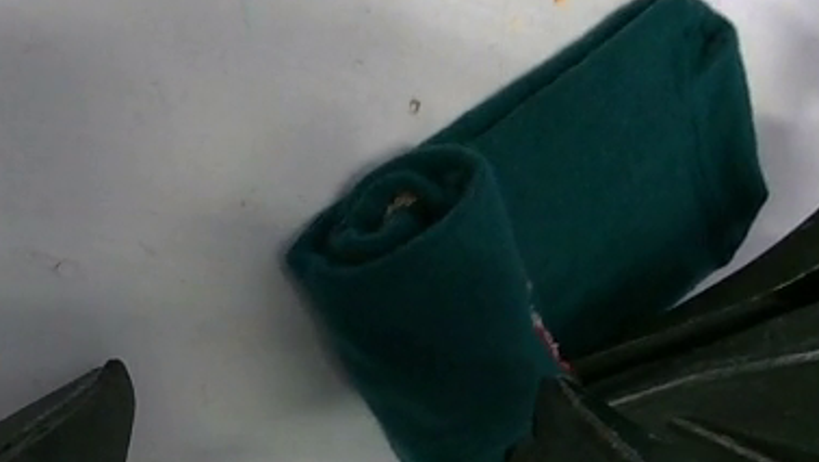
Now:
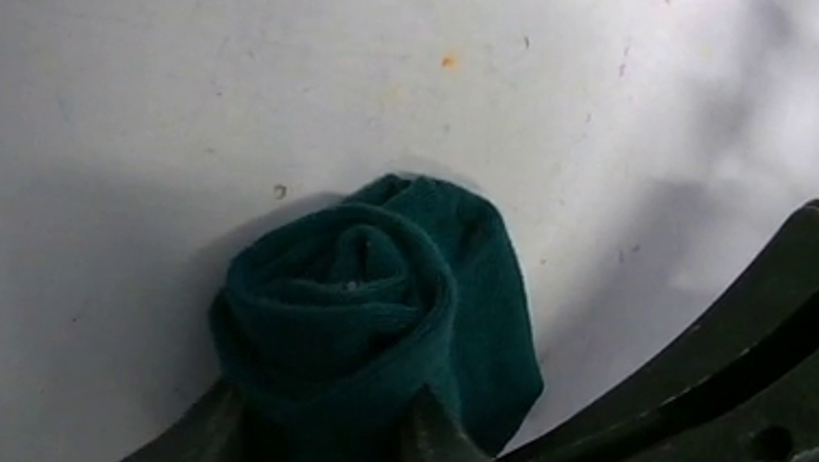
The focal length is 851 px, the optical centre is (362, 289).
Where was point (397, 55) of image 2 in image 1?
out of view
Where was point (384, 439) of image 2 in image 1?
moved
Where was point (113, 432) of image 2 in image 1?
[270, 316]
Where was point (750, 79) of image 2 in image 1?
out of view
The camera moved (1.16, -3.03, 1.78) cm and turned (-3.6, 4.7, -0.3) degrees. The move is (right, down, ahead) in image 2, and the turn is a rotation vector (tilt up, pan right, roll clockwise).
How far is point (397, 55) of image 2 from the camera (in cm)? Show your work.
Same point in image 1: out of view, so can't triangulate
Depth ≈ 15.6 cm
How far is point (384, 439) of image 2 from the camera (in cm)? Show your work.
Same point in image 1: it moved, so can't triangulate
Depth ≈ 14.0 cm
